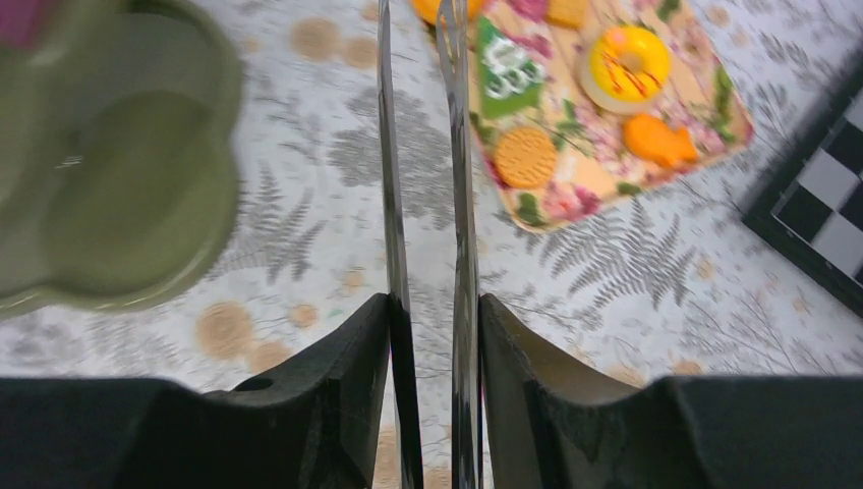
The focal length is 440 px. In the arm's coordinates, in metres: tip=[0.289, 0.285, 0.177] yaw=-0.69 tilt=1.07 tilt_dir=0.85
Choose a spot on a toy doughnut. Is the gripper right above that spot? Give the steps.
Toy doughnut: at (623, 64)
Going straight down, the gripper lands at: (426, 320)
Offset right in the picture ≈ 0.147 m
Offset up in the picture ≈ 0.186 m
Picture right, in the arm's axes = (cos(yaw), sin(yaw)) = (cos(-0.69), sin(-0.69)) = (0.771, -0.637)
Picture up, in the arm's axes = (-sin(yaw), cos(yaw)) = (0.637, 0.771)
Move = offset right · picture right + offset up · picture up = 0.147 · (0.771, -0.637) + 0.186 · (0.637, 0.771) = (0.232, 0.050) m
New position = tip + move = (0.289, 0.285) + (0.232, 0.050) = (0.521, 0.335) m
Distance to move = √(0.232² + 0.050²) = 0.237 m
Lined up (within 0.02 m)? 0.237 ≥ 0.02, so no
